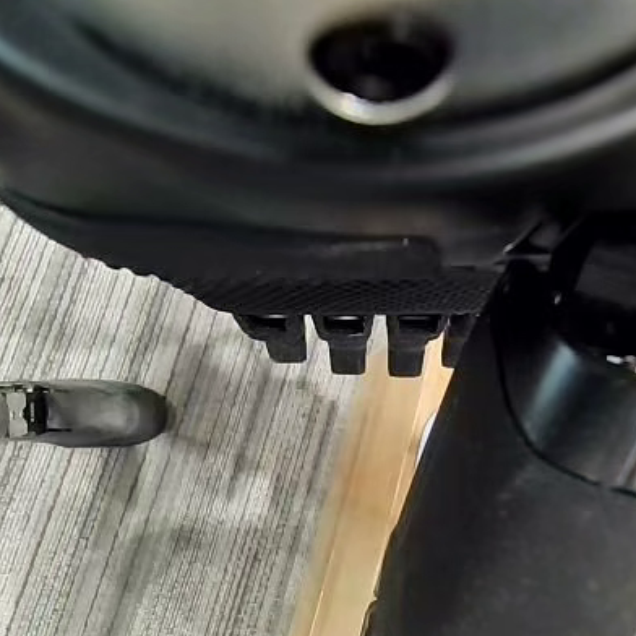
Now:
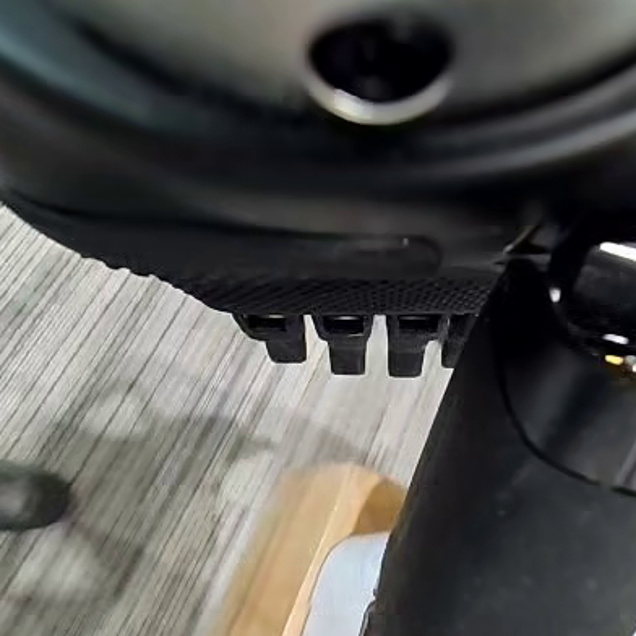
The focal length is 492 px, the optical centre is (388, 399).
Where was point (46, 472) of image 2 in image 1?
[140, 386]
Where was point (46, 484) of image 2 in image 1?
[142, 398]
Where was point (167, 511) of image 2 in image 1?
[260, 412]
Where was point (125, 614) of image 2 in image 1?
[241, 510]
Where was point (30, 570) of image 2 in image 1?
[147, 479]
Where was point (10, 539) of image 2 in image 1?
[123, 453]
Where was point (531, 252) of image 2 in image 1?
on the gripper
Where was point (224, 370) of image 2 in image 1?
hidden
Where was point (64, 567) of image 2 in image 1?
[176, 473]
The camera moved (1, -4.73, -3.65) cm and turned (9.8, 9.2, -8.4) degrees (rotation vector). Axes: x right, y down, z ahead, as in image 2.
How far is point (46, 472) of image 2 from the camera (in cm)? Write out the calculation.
Match in image 1: (140, 386)
Lens distortion: small
Corrected for the turn = (140, 386) rotated by (-9.8, -9.2, 8.4) degrees = (29, 427)
Shift in y = 427 - 472 = -45 px
Pixels from centre = 427 - 399 = 28 px
Depth = (focal length · move down - pixels from centre · move ahead) / shift = (492 · (-4.73) - 28 · (-3.65)) / (-45) = (-2327.16 - (-102.2)) / (-45) = -2224.96 / (-45) = 49.4 cm
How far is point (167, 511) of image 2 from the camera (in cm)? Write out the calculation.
Match in image 1: (260, 412)
Lens distortion: small
Corrected for the turn = (260, 412) rotated by (-9.8, -9.2, 8.4) degrees = (161, 474)
Shift in y = 474 - 511 = -37 px
Pixels from centre = 474 - 399 = 75 px
Depth = (focal length · move down - pixels from centre · move ahead) / shift = (492 · (-4.73) - 75 · (-3.65)) / (-37) = (-2327.16 - (-273.75)) / (-37) = -2053.41 / (-37) = 55.5 cm
